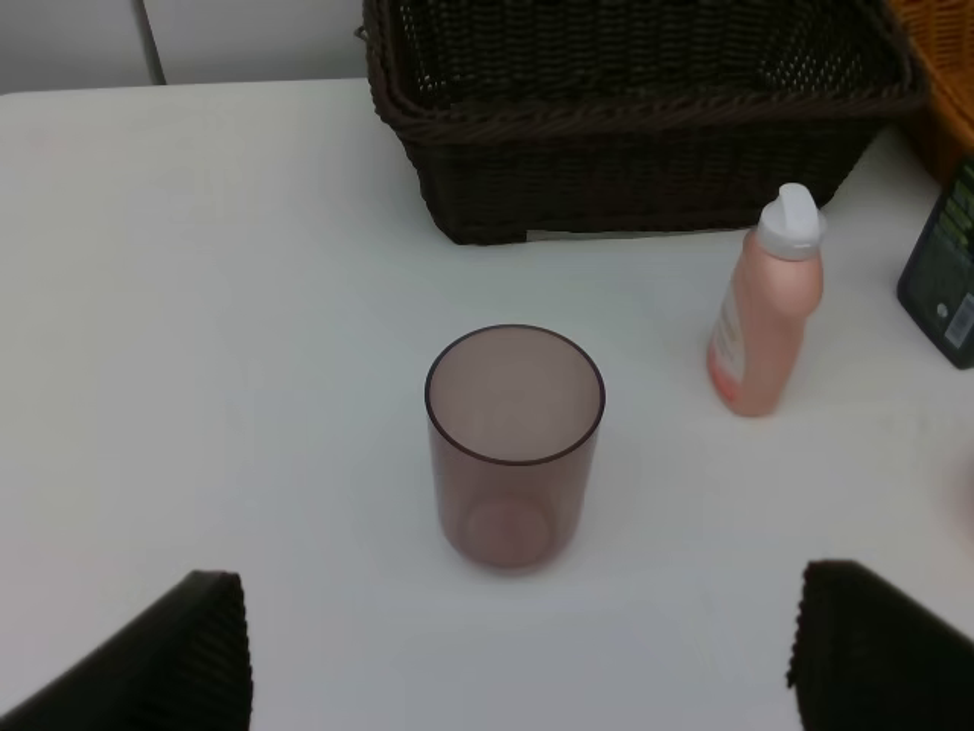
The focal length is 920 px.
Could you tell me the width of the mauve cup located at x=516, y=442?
Looks like 0.062 m.
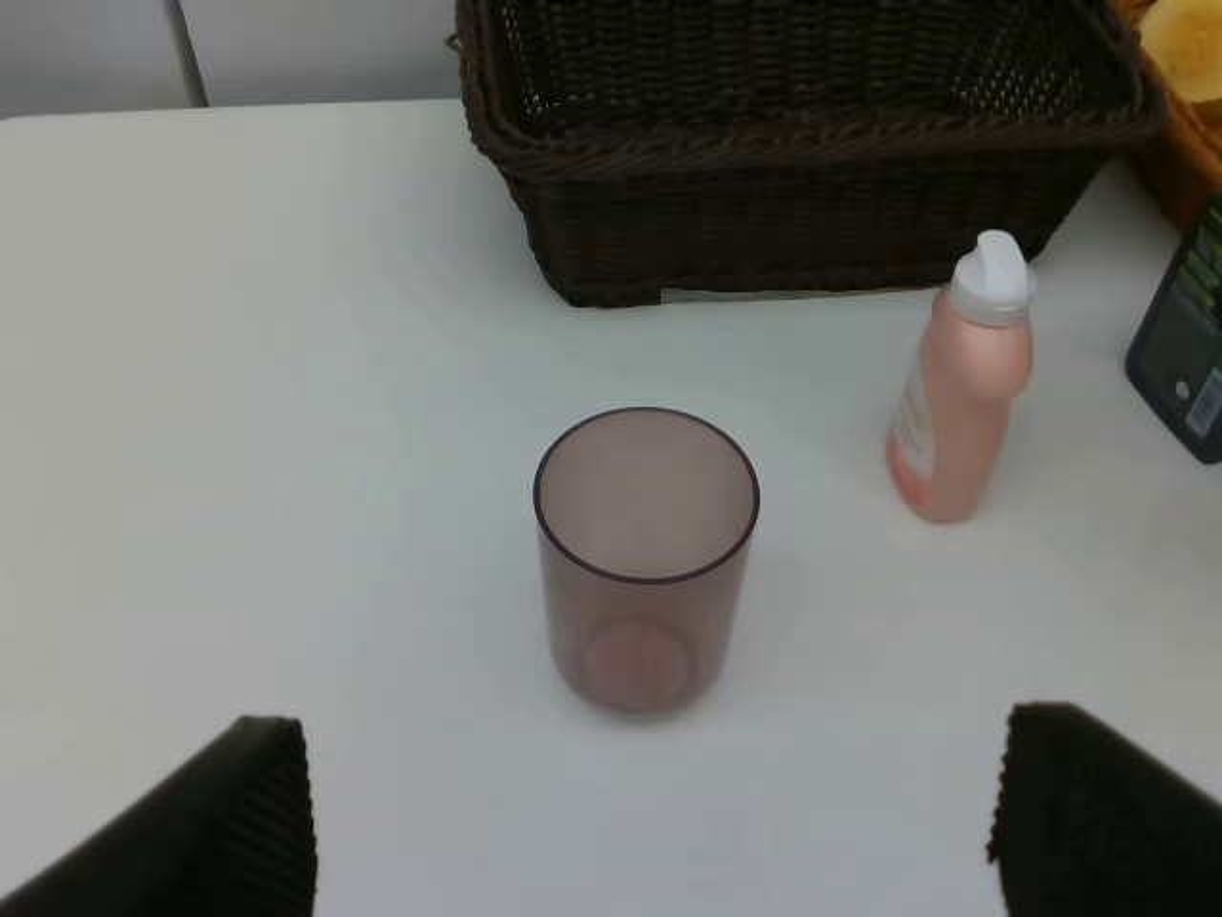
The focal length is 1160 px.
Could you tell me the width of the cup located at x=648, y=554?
Looks like 0.062 m.
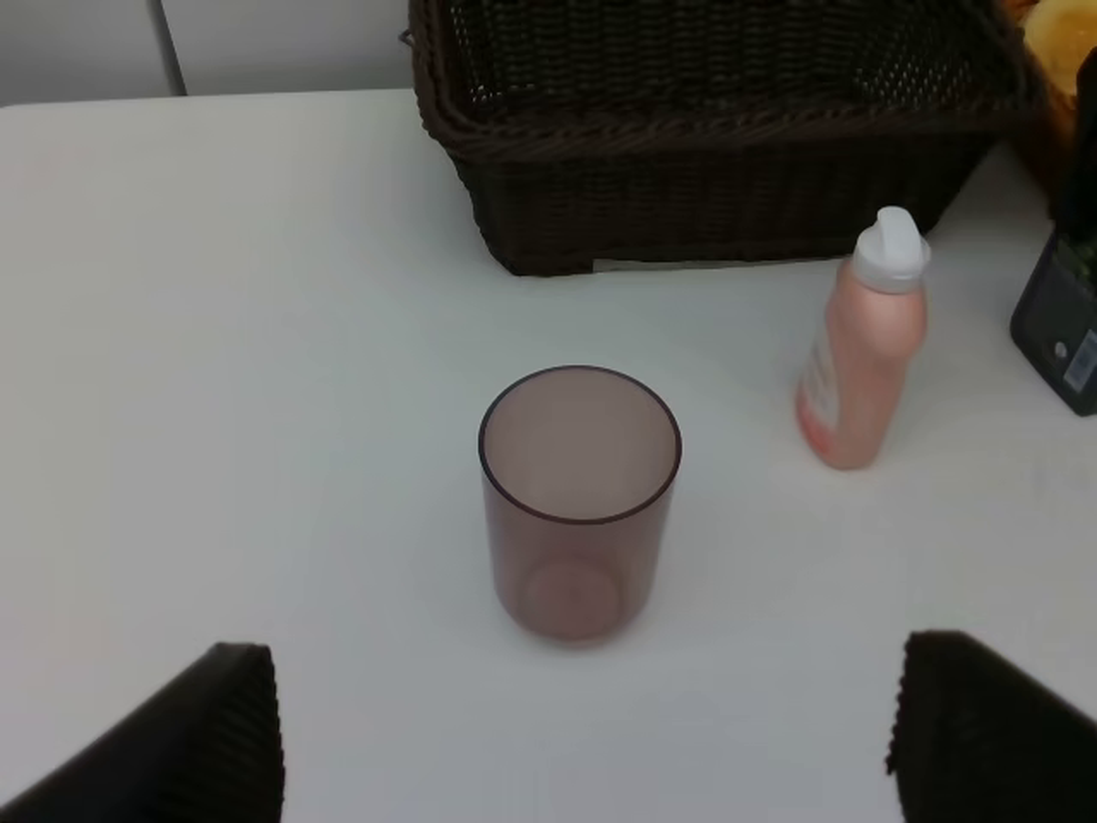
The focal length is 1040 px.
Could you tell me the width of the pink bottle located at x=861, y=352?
Looks like 0.040 m.
